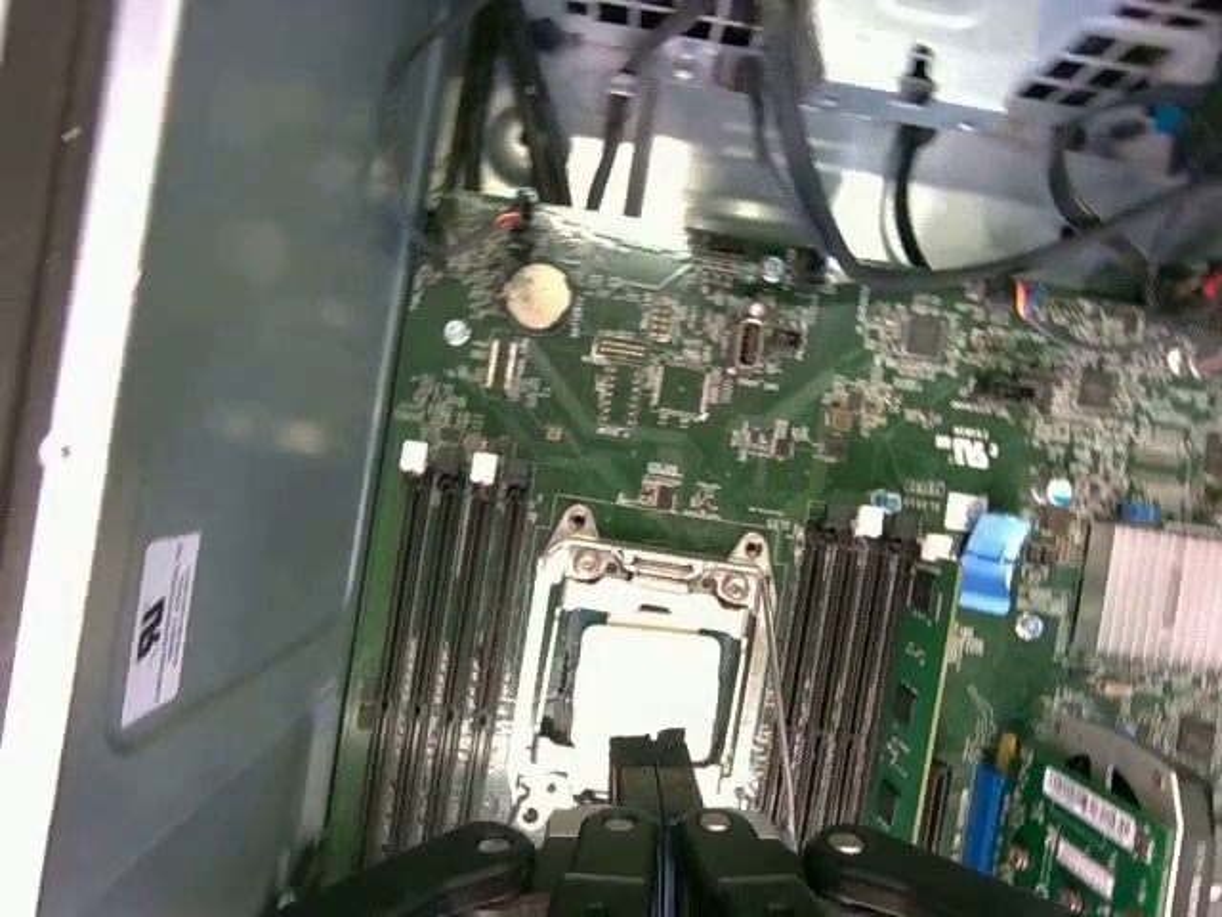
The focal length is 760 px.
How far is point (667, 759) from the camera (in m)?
0.141
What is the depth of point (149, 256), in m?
0.089
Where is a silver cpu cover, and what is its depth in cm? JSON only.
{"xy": [646, 640], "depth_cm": 22.9}
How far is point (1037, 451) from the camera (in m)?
0.241
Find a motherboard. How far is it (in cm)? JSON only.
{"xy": [875, 543], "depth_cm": 22.9}
